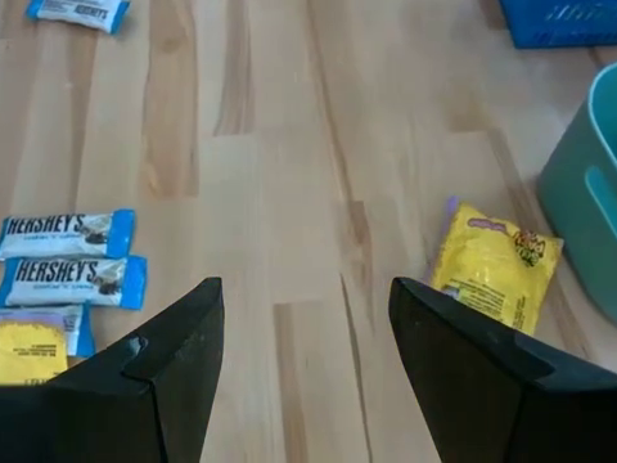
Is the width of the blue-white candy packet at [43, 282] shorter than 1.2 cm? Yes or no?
no
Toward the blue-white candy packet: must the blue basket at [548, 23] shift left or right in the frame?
left
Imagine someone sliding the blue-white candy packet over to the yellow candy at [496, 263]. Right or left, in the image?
right
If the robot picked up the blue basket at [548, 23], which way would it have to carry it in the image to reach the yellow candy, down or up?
down
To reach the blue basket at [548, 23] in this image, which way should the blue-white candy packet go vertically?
up
